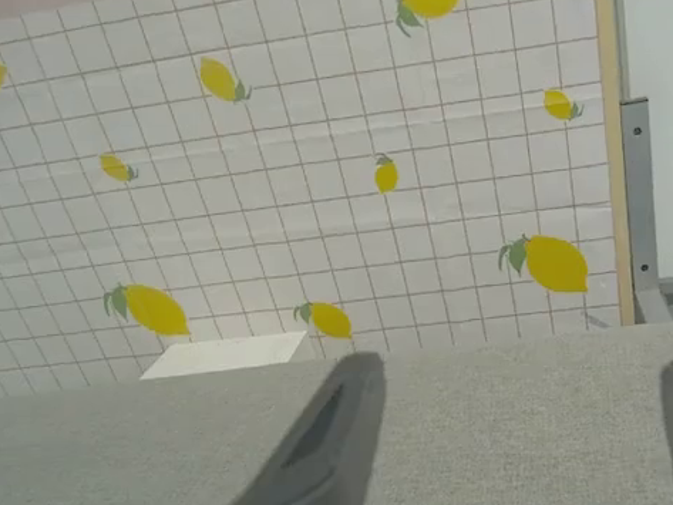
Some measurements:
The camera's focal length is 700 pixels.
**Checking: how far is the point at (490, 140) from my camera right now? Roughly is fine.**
32 inches

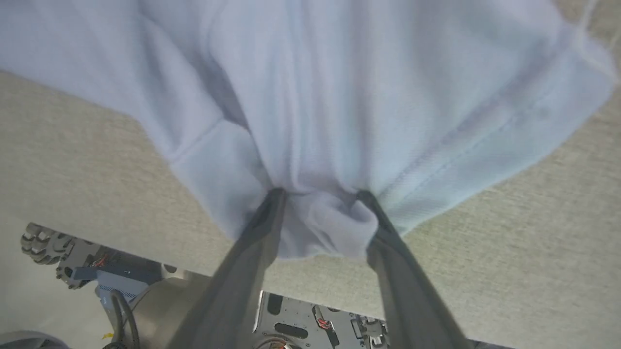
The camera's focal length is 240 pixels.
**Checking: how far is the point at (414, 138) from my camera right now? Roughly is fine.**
4 inches

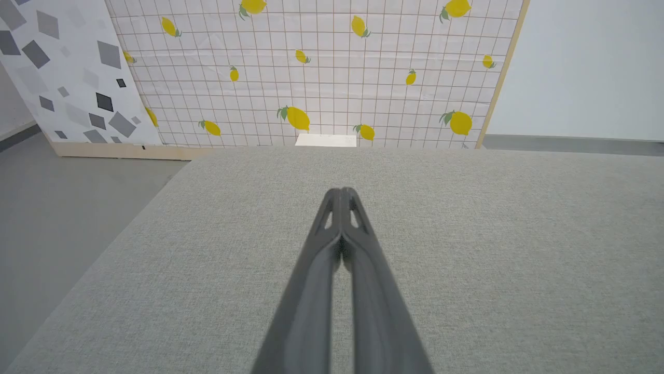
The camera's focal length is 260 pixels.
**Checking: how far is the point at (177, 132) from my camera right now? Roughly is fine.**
38 inches

